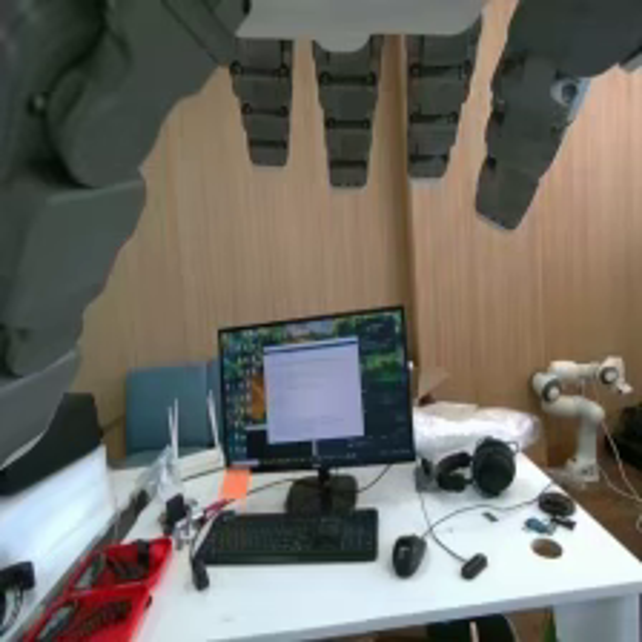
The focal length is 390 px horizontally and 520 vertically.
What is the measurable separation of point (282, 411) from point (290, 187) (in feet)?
6.32

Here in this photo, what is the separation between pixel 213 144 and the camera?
9.214 feet

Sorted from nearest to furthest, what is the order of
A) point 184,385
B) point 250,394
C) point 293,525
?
point 293,525
point 250,394
point 184,385

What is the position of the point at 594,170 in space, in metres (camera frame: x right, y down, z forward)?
(1.863, -0.778, 2.692)

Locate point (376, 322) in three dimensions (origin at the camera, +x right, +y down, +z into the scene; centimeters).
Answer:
(14.3, 0.6, 109.4)

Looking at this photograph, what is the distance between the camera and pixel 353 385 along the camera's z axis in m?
1.10

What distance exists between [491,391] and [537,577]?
6.620ft

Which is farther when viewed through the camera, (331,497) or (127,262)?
(127,262)

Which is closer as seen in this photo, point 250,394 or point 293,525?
point 293,525

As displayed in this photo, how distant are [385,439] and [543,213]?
2.25 meters

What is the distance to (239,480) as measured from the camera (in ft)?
3.68

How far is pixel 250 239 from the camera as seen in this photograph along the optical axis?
2.84m

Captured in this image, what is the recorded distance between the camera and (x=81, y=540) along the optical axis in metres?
1.12

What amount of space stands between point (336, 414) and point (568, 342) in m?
2.38

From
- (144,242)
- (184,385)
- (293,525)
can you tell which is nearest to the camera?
(293,525)

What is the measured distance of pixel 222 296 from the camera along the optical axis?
286.6cm

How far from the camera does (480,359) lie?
2661 mm

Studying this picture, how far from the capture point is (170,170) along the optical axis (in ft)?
9.26

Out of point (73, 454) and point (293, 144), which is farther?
point (293, 144)

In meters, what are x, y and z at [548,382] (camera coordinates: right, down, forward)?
(1.419, 0.301, 2.478)

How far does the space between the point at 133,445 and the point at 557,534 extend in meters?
2.43

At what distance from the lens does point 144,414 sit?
8.387 feet

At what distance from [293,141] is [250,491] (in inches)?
82.32
